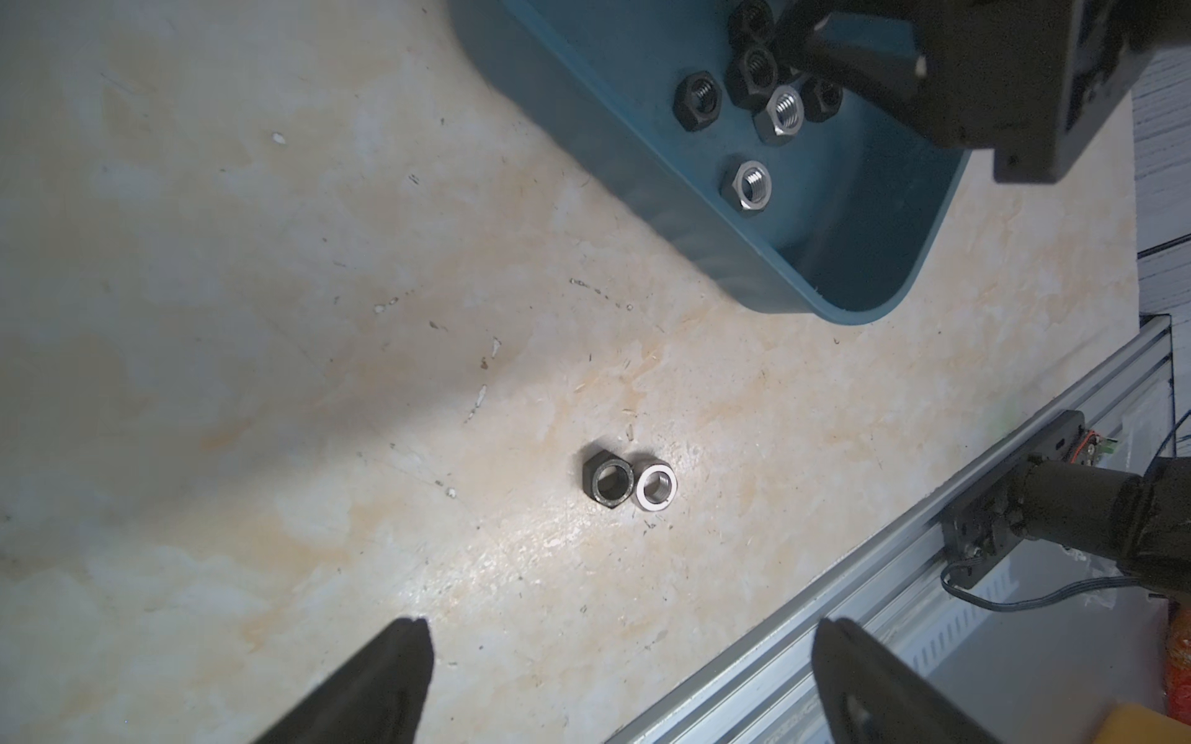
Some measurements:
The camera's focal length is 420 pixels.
Question: If the fingers spread to 10 mm, is the small black nut at (750, 81) narrow enough for them? Answer yes or no.
Answer: no

Question: Should the silver nut at (779, 119) be moved right or left so that it lands in the horizontal middle of the photo?
Answer: left

Question: To move the silver nut at (779, 119) onto the spot where the small black nut at (750, 81) is, which way and how far in camera left/right, up/down and forward/back?
Answer: left by 23 mm / up by 5 mm / back by 21 mm

